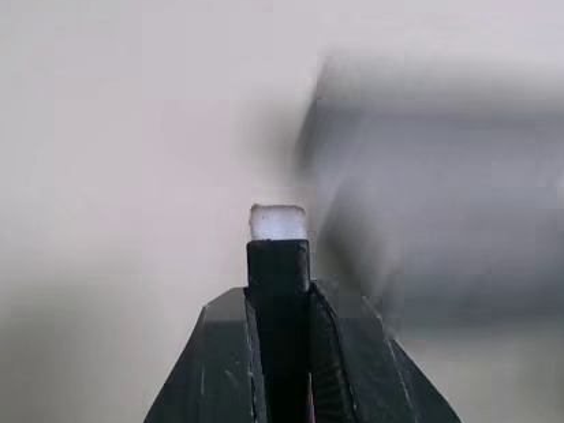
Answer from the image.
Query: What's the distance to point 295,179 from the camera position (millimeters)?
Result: 246 mm
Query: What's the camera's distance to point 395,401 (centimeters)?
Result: 6 cm
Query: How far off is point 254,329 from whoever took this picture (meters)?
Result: 0.08 m
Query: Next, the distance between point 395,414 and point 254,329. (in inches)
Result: 1 in
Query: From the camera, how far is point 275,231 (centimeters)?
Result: 10 cm
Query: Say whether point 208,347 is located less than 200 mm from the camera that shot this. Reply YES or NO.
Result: YES
